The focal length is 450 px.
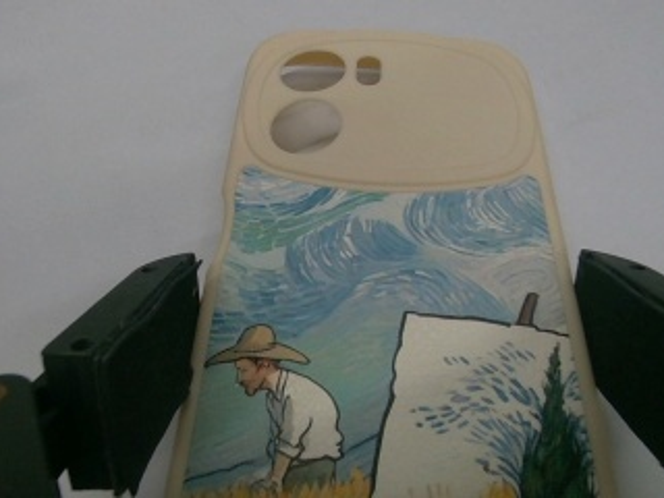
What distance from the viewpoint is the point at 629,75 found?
0.139 meters

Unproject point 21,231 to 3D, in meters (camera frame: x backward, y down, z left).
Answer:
(-0.123, -0.005, 0.084)

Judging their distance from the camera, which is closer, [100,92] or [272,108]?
[272,108]

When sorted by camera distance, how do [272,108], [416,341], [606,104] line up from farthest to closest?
1. [606,104]
2. [272,108]
3. [416,341]

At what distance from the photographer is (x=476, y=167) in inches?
3.76

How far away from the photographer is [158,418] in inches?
2.79

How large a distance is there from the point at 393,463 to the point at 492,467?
0.61 inches

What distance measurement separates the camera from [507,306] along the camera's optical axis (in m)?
0.081

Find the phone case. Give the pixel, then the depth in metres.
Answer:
[386, 301], 0.081 metres

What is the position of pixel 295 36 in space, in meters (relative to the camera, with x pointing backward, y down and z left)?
(-0.117, -0.055, 0.009)

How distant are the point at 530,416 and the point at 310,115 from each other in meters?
0.076

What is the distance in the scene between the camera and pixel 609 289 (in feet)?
0.251

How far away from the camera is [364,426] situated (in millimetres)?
73

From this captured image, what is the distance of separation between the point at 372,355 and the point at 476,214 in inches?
1.41

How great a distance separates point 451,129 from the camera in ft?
0.331

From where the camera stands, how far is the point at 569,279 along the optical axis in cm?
8.5

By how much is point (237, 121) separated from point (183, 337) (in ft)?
0.168

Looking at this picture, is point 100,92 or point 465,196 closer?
point 465,196
